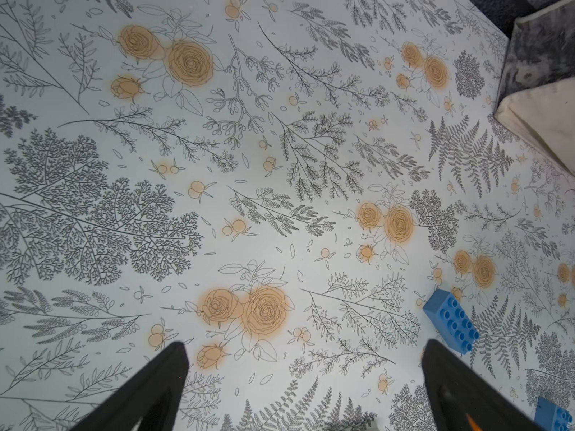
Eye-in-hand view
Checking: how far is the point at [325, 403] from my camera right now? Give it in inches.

~9.3 in.

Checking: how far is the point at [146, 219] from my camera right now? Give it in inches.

~8.0 in.

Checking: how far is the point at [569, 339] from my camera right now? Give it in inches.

~13.7 in.

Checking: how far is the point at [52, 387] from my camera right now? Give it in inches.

~7.2 in.

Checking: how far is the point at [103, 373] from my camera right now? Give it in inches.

~7.5 in.

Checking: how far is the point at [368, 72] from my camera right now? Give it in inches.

~10.7 in.

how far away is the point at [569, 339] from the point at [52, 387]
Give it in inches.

~24.7 in.

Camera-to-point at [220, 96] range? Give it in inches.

~8.8 in.

